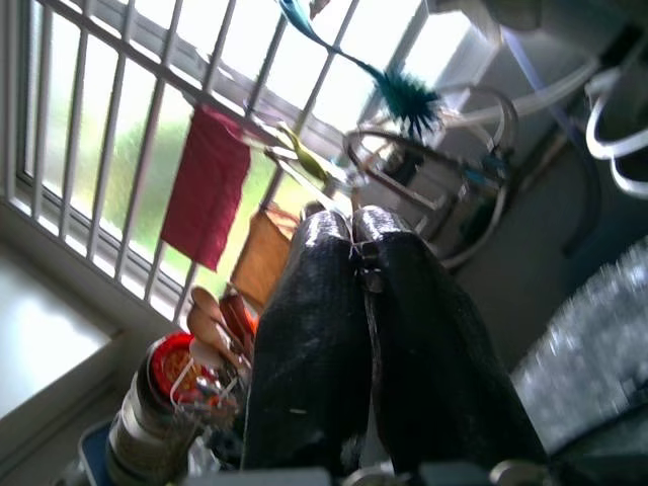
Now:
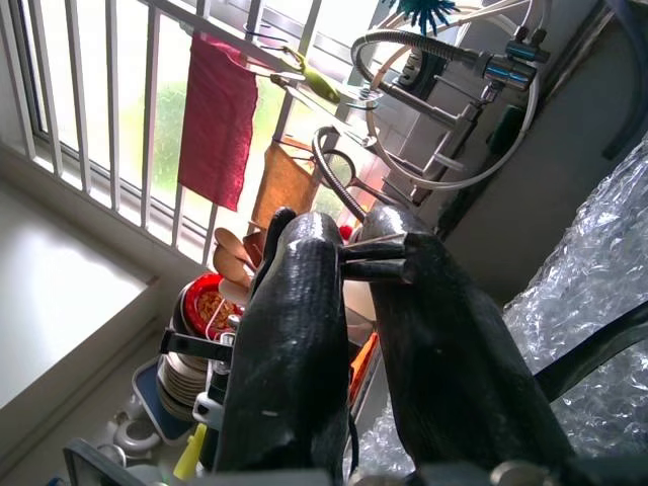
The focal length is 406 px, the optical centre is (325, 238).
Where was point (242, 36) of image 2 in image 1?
[241, 113]
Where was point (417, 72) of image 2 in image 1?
[401, 162]
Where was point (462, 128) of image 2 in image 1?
[438, 215]
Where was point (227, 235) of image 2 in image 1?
[203, 294]
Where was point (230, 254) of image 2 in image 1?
[204, 314]
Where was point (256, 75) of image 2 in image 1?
[251, 147]
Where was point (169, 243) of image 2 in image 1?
[141, 297]
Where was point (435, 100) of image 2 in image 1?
[415, 188]
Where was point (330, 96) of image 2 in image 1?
[319, 174]
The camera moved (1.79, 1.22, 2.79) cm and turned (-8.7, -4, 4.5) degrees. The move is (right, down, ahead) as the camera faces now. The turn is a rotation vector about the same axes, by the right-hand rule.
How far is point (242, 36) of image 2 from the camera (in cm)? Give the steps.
Match in image 1: (241, 113)
Lens distortion: small
With the camera's turn undone = (241, 113) rotated by (8.7, 4, -4.5) degrees = (254, 50)
Disparity in y = 50 − 36 = 14 px
Pixels from centre = 50 − 238 = -188 px
Depth = (focal length × move down − pixels from centre × move ahead) / disparity = (406 × 1.22 − (-188) × 2.79) / 14 = (495.32 − (-524.52)) / 14 = 1019.84 / 14 = 72.8 cm
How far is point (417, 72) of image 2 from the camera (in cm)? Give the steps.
Match in image 1: (401, 162)
Lens distortion: small
With the camera's turn undone = (401, 162) rotated by (8.7, 4, -4.5) degrees = (426, 87)
Disparity in y = 87 − 72 = 15 px
Pixels from centre = 87 − 238 = -151 px
Depth = (focal length × move down − pixels from centre × move ahead) / disparity = (406 × 1.22 − (-151) × 2.79) / 15 = (495.32 − (-421.29)) / 15 = 916.61 / 15 = 61.1 cm
